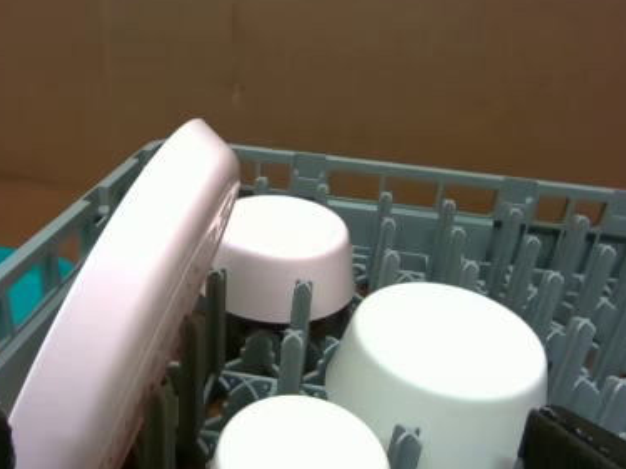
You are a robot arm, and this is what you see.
**Question:** How far from the camera would you say the surface at (152, 191) is? (Unit: cm)
**Answer:** 14.9

**Question:** Which one's further back, the surface at (264, 156) or the surface at (221, 411)?
**Answer:** surface at (264, 156)

**Question:** Please compare the surface at (588, 241) and the surface at (323, 294) and say which is nearer to the camera.
**Answer:** surface at (323, 294)

**Question:** the camera and the surface at (433, 144) more than 30 cm apart?
**Answer:** yes

**Question:** How far is the surface at (354, 374) from where the picture was taken? (Unit: cm)
**Answer:** 27.0

**Question:** Let me check the distance from the surface at (354, 374) to the surface at (433, 144). (Unit: cm)
**Answer:** 36.5

